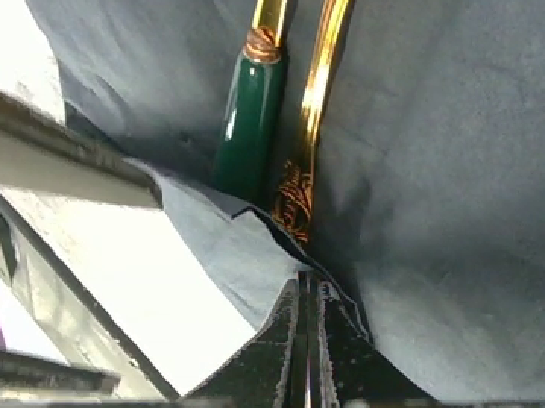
(1) Tell me which of pixel (176, 28) and pixel (500, 389) sits nearer to the lens. Answer in JSON.
Solution: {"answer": "pixel (500, 389)"}
(2) So which is further, pixel (518, 296) or pixel (220, 284)? Answer in JSON.
Solution: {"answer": "pixel (220, 284)"}
(3) i need the depth for pixel (263, 355)
Use centimeters. Answer in JSON.
Solution: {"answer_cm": 9.6}
(4) Between pixel (263, 305) and pixel (116, 129), what's closest to the camera? Answer in JSON.
Solution: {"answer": "pixel (263, 305)"}
(5) How much distance lies between pixel (518, 296) and pixel (220, 284), point to point (centimeters)? Answer in JSON.
Solution: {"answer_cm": 9.6}
